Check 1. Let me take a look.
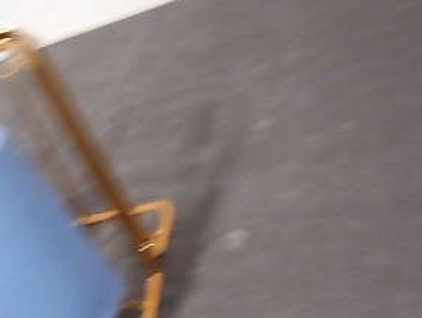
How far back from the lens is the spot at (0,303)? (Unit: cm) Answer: 31.6 cm
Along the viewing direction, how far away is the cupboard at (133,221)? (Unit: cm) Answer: 40.1 cm
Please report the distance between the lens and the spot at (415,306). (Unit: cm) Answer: 33.8 cm
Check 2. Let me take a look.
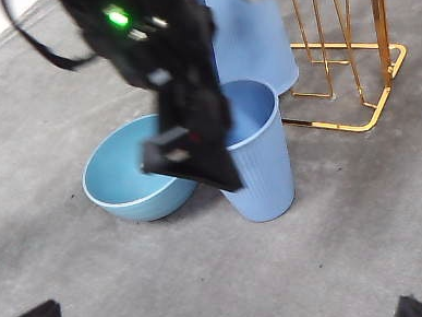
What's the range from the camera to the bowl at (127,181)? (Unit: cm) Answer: 51.6 cm
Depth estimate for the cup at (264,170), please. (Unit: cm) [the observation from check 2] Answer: 38.6 cm
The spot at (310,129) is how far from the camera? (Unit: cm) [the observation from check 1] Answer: 48.0 cm
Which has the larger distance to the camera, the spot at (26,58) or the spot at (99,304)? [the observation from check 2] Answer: the spot at (26,58)
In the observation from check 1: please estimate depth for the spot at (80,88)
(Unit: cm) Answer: 67.0 cm
